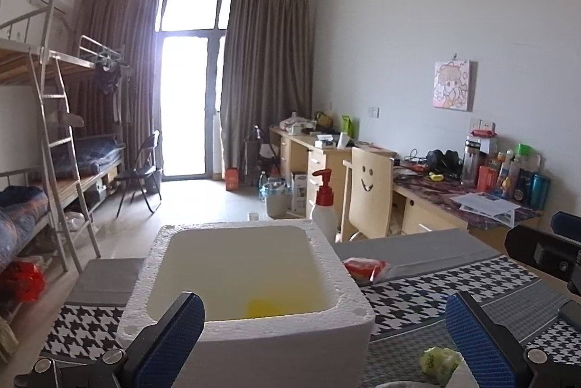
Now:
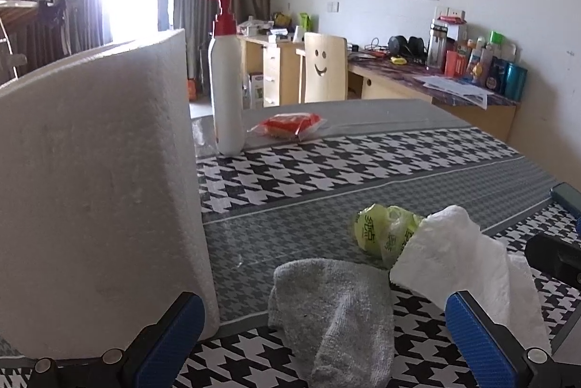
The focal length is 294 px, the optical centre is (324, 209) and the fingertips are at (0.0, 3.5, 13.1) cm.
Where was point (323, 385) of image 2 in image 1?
out of view
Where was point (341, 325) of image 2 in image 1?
out of view
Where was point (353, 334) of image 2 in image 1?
out of view
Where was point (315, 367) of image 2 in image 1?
out of view
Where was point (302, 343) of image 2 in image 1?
out of view
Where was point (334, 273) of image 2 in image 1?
out of view
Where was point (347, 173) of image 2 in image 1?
[410, 314]
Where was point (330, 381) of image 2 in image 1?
out of view
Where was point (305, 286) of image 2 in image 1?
out of view
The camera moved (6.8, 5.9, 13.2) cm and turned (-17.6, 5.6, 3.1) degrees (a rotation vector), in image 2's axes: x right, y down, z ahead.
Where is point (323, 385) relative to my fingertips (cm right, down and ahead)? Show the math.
Same point in image 1: out of view, so can't triangulate
Depth ≈ 11.4 cm
Right of the camera ≈ 0.0 cm
Down from the camera ≈ 7.9 cm
Offset = (right, down, depth) − fingertips = (0.0, 7.9, 11.4) − (0.0, 3.5, 13.1) = (0.0, 4.4, -1.7) cm
Would the fingertips close on that exact spot? no
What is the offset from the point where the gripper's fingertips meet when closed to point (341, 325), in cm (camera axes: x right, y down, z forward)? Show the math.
Same point in image 1: out of view, so can't triangulate
Depth ≈ 14.8 cm
Right of the camera ≈ 0.9 cm
Down from the camera ≈ 6.2 cm
Offset = (right, down, depth) − fingertips = (0.9, 6.2, 14.8) − (0.0, 3.5, 13.1) = (0.9, 2.7, 1.7) cm
Would the fingertips close on that exact spot? no
